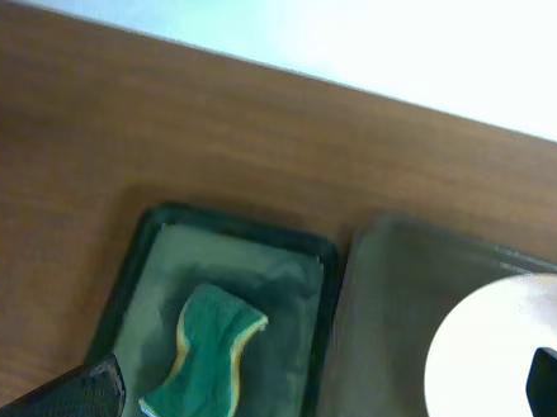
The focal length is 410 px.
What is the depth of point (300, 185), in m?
0.465
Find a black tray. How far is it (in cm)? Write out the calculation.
Position in the image: (274, 360)
Edges: (101, 320), (323, 361)
Size in pixels = sqrt((323 - 101)^2 + (361 - 320)^2) = 226 px
Actual size: about 20.0 cm
Distance = focal length * actual size / size in pixels = 410 * 20.0 / 226 = 36.3 cm
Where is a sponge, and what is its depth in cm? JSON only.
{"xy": [190, 404], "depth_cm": 32.7}
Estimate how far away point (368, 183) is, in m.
0.485
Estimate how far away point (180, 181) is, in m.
0.436
